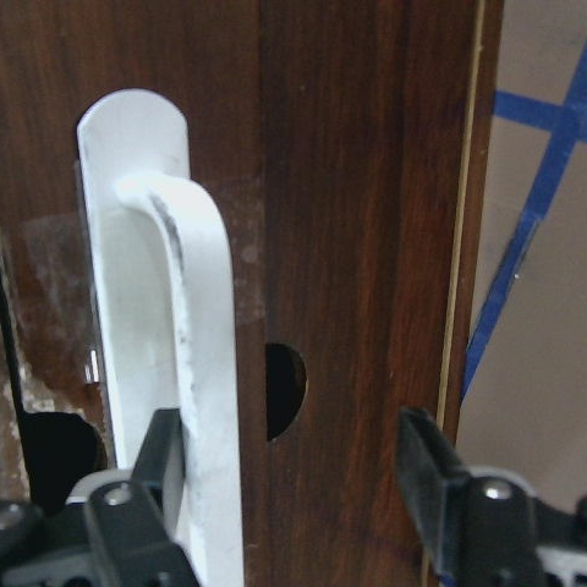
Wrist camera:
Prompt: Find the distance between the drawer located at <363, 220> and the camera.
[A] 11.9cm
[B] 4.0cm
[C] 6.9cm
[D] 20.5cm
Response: [D]

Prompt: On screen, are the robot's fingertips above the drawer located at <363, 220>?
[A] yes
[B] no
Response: [B]

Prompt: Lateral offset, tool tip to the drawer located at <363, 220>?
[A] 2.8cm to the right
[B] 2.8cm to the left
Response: [A]

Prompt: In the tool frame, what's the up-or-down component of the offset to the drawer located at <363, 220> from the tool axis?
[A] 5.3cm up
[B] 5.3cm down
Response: [A]

